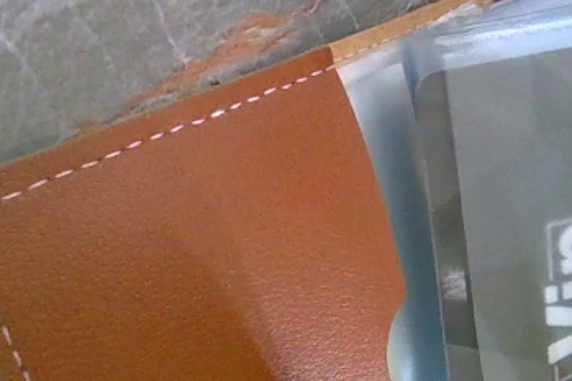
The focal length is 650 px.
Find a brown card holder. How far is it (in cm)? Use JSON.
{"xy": [186, 261], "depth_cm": 8.4}
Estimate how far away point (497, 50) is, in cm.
9.8
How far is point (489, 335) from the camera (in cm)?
10.8
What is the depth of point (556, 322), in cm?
10.8
